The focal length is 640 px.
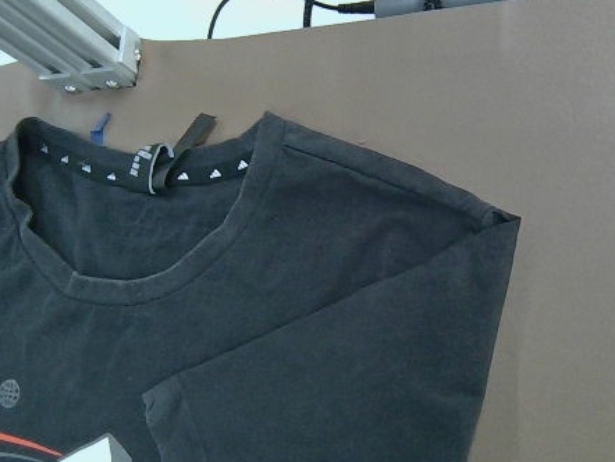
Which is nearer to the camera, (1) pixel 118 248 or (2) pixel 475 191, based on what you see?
(2) pixel 475 191

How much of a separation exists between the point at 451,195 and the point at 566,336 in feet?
0.305

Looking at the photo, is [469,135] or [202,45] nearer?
[469,135]

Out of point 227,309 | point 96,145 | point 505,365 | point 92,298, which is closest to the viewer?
point 505,365

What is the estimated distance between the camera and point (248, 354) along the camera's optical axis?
0.359 m

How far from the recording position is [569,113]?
33.2 centimetres

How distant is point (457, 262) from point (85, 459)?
24.4cm

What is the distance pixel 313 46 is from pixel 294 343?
183 mm

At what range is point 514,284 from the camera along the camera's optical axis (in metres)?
0.320

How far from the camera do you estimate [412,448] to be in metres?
0.308

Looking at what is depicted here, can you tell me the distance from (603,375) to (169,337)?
23.9cm

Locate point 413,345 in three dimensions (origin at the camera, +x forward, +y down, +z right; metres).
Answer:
(0.325, 0.059, 0.055)

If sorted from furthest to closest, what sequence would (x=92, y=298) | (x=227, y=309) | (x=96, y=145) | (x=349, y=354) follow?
1. (x=96, y=145)
2. (x=92, y=298)
3. (x=227, y=309)
4. (x=349, y=354)

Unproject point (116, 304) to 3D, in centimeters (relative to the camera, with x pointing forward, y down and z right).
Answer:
(40.1, 4.5, -11.6)

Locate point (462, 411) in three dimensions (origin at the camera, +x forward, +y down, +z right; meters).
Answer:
(0.304, 0.088, 0.075)

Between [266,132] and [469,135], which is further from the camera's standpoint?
[266,132]

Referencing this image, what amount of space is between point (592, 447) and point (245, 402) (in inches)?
7.03

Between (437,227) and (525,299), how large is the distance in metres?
0.059

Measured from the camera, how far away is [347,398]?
13.01 inches

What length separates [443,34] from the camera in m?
0.373

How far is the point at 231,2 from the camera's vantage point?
577 mm

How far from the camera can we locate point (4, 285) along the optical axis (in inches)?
17.38

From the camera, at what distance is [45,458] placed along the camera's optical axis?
39.2cm
